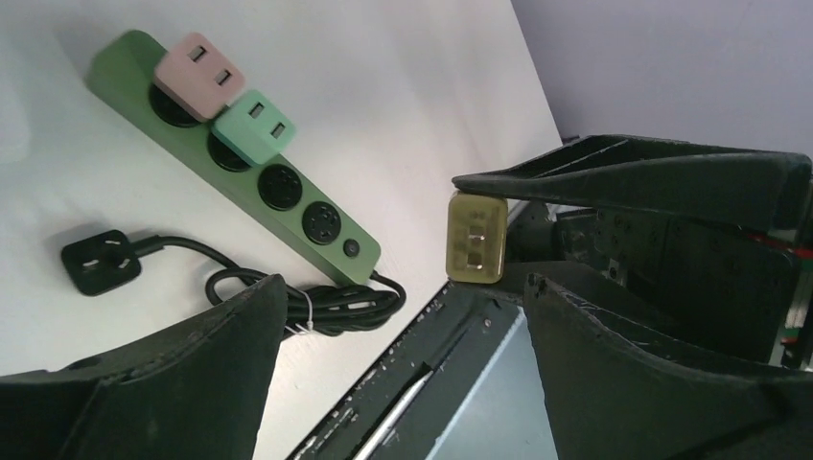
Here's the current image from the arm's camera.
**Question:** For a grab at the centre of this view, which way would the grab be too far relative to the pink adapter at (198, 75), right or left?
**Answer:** Right

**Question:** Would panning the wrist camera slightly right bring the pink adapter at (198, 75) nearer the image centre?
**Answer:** No

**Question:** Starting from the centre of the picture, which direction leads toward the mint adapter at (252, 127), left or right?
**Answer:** Left

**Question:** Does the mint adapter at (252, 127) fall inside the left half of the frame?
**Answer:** Yes

